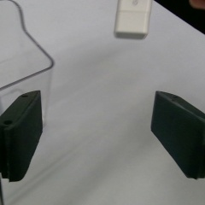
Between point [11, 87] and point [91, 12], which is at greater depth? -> Point [91, 12].
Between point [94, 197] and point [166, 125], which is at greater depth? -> Point [94, 197].
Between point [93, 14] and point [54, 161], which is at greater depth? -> Point [93, 14].
